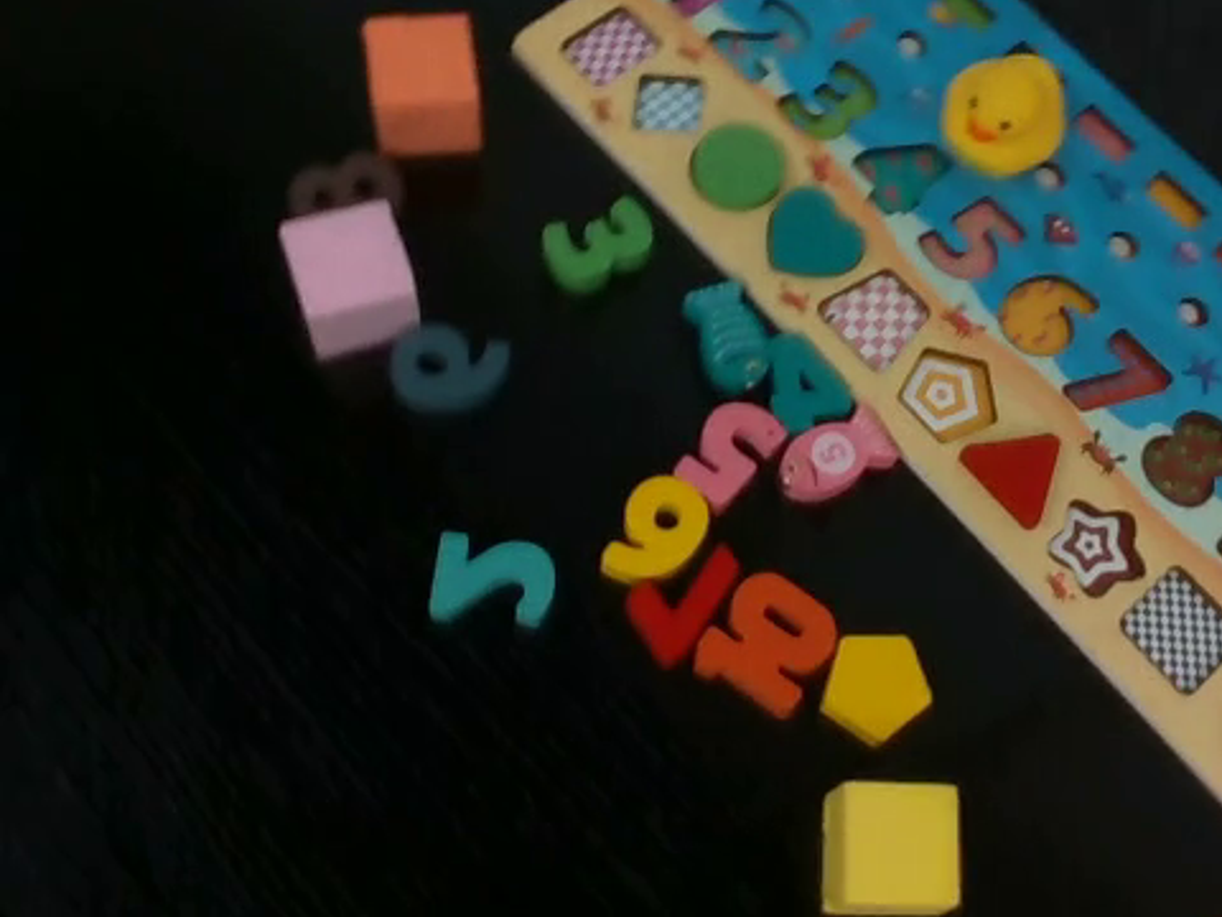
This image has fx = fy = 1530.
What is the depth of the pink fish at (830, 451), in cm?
55.4
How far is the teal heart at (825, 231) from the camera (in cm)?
60.5
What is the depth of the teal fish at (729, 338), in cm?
59.2
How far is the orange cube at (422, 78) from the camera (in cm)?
55.7
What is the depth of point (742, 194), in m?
0.60
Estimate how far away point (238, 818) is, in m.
0.46
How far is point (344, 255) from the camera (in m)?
0.52
